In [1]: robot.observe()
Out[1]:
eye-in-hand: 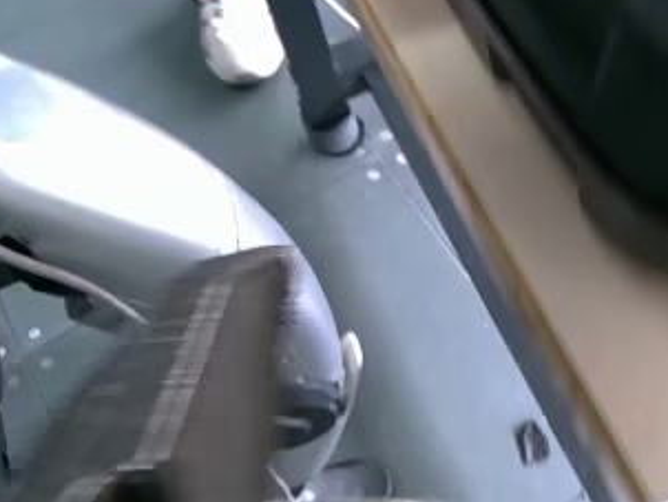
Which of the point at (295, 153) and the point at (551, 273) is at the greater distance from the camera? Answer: point at (295, 153)
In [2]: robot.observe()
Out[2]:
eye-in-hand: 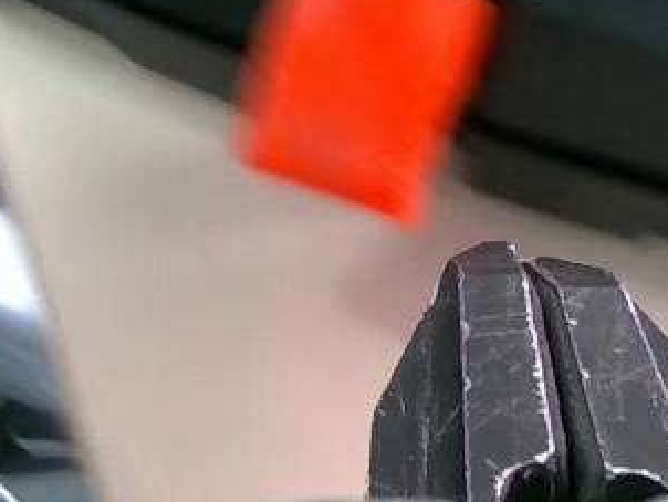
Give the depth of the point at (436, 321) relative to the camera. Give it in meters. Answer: 0.078
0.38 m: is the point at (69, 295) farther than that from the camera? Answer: no
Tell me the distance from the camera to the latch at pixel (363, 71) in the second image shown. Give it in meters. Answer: 0.129
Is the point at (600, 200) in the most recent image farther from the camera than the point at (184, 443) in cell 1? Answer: yes
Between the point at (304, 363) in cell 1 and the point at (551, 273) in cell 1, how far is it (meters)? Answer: 0.402
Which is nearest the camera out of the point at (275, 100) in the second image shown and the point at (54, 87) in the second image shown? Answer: point at (275, 100) in the second image shown
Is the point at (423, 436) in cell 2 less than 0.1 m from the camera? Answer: yes
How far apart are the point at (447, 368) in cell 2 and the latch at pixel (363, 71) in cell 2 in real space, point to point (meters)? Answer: 0.067
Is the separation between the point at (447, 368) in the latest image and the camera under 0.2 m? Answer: yes
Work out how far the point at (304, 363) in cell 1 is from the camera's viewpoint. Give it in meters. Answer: 0.567
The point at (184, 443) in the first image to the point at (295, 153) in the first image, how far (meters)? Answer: 1.153
